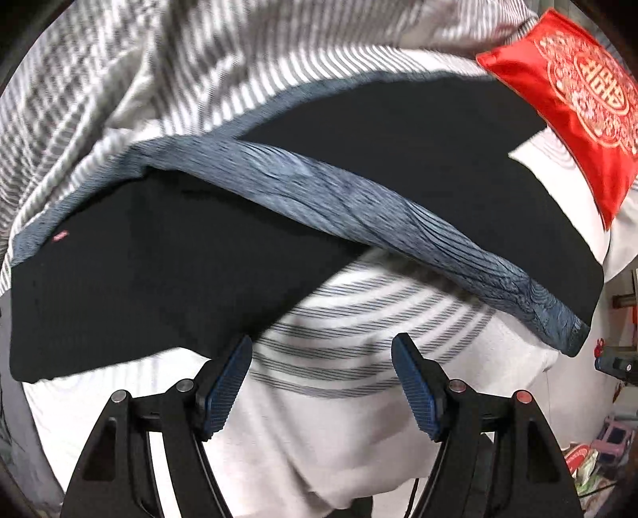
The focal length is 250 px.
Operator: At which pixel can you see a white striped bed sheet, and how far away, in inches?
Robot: <359, 319>, 6.2 inches
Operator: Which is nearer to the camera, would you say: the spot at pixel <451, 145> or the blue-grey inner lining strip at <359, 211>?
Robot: blue-grey inner lining strip at <359, 211>
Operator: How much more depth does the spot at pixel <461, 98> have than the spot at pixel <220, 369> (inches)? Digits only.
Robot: 5.2
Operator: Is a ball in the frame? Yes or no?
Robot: No
